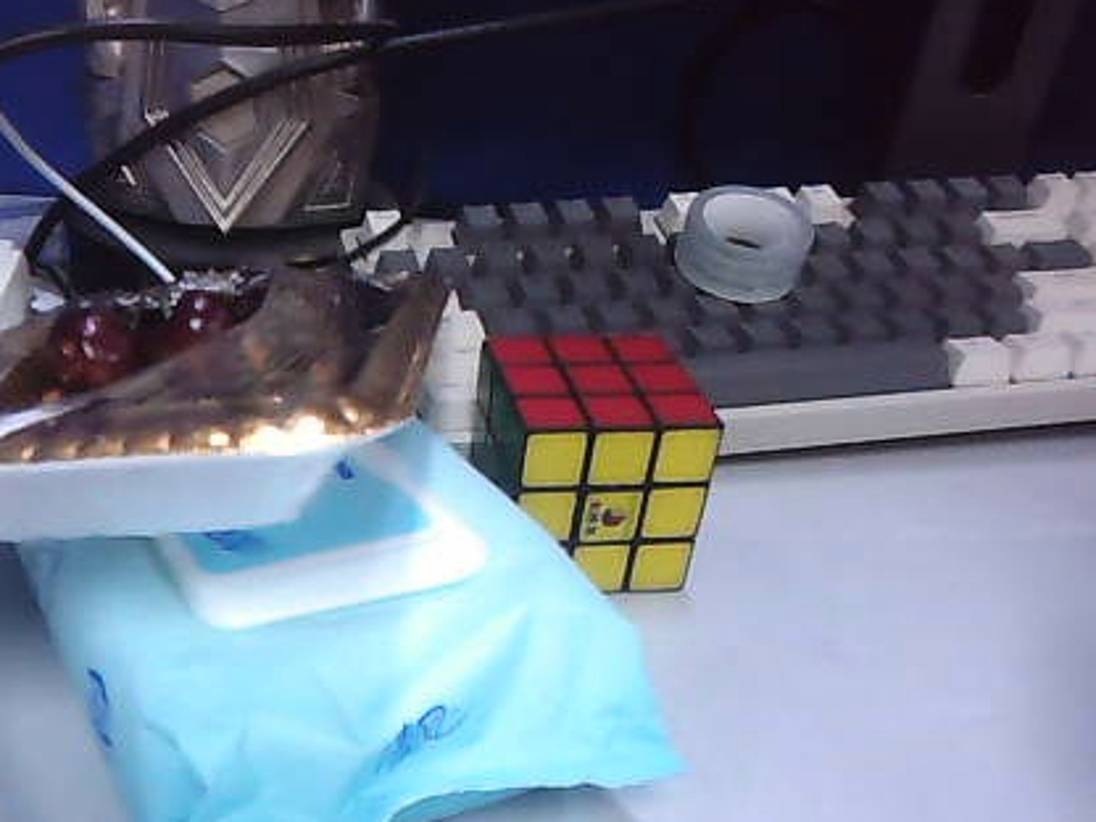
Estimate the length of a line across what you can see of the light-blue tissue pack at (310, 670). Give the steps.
Actual size ≈ 11.5 cm
Opposite edges: (98, 736), (588, 584)
Apparent size = √((588 - 98)² + (736 - 584)²) = 513 px
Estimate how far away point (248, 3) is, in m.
0.427
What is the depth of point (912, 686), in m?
0.320
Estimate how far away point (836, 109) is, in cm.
59.6
